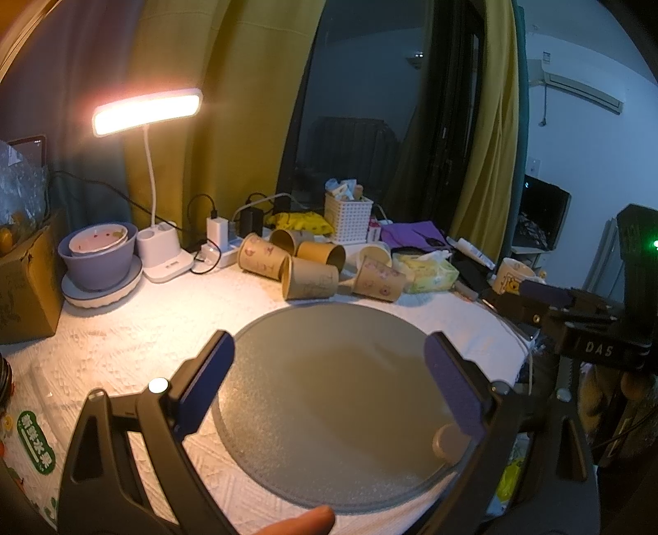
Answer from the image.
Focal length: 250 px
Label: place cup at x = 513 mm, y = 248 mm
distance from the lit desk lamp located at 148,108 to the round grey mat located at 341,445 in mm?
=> Approximately 456 mm.
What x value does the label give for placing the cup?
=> The label gives an x value of 513 mm.
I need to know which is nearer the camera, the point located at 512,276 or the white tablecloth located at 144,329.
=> The white tablecloth is closer to the camera.
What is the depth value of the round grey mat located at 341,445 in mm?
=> 209 mm from the camera.
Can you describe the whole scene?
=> A two-fingered gripper is held over a table with a white cover and a round grey mat. Behind the mat are brown paper cups, a white basket, a lamp and a purple bowl. Yellow curtains hang by a dark window, and an air conditioner is mounted on the wall at the right.
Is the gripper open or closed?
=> Open
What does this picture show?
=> It shows a gripper reaching over a white-covered table with a round grey mat, several paper cups and a desk lamp.
